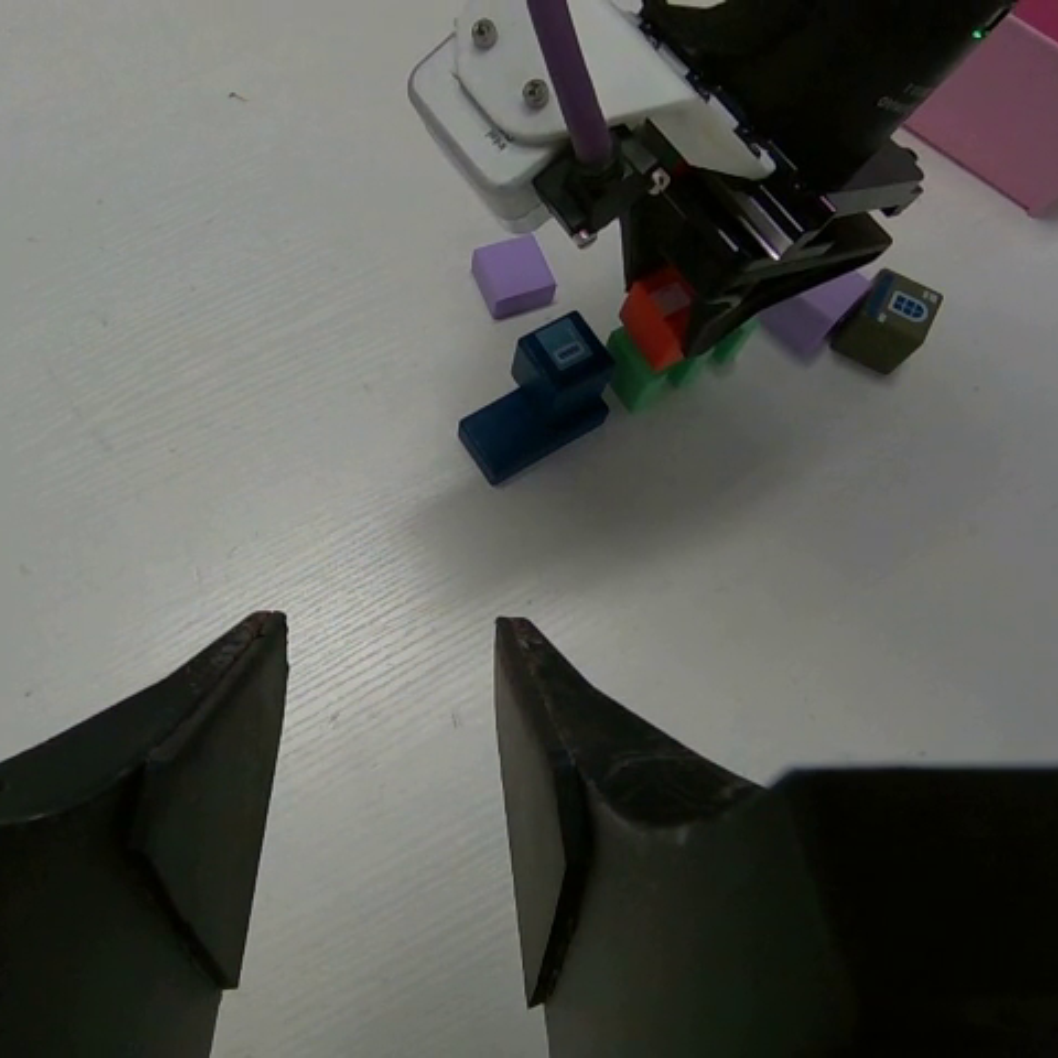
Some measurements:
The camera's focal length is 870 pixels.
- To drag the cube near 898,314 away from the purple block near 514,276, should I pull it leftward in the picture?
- no
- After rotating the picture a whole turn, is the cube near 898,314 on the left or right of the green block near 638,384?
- right
